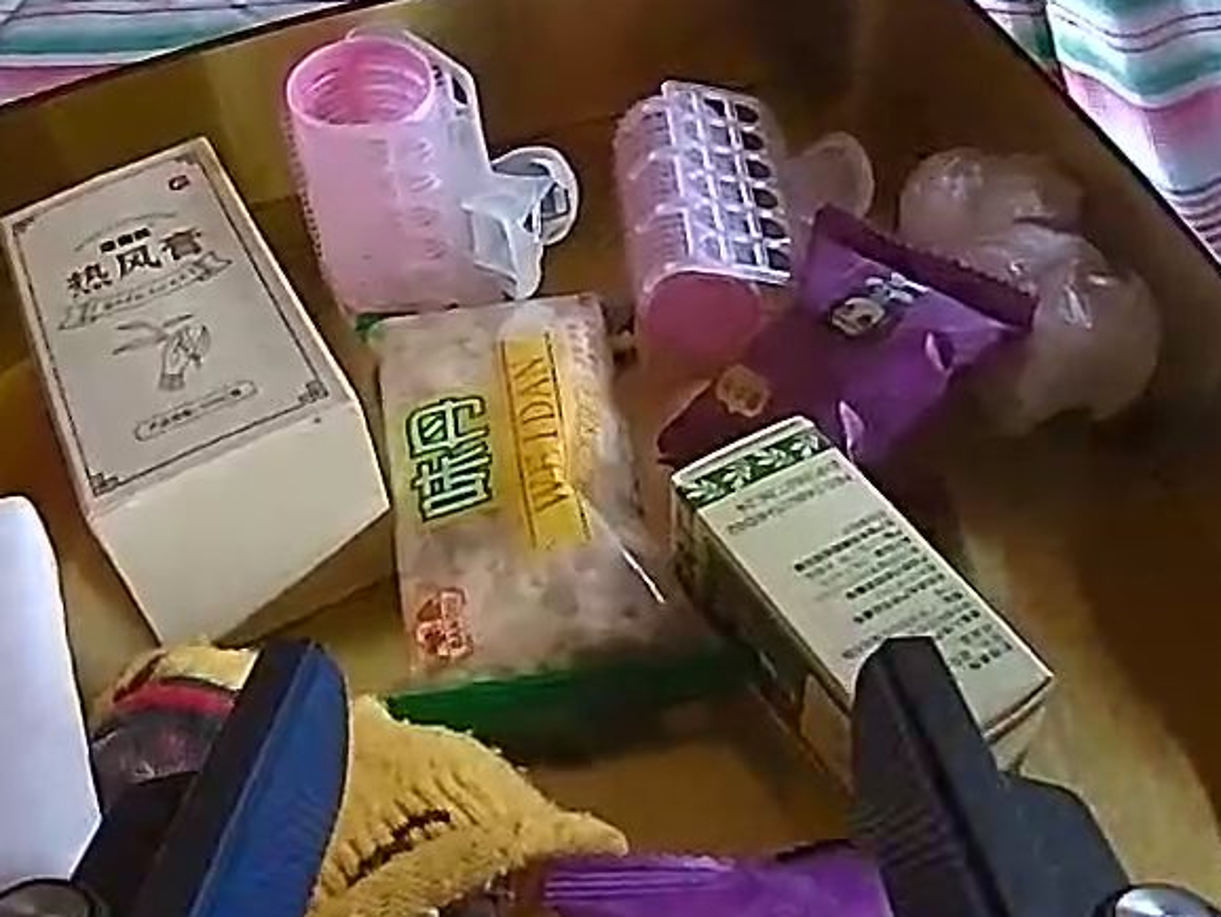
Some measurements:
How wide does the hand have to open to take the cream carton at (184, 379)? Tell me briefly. 5.1 cm wide.
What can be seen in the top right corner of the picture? It is striped fabric in pink, green and white.
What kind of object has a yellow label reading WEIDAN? A plastic packet
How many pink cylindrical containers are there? Two
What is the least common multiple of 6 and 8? The least common multiple of 6 and 8 is 24.
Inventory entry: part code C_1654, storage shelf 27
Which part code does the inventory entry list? C_1654
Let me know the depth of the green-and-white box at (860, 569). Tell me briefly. The green-and-white box at (860, 569) sits about 20.7 cm away.
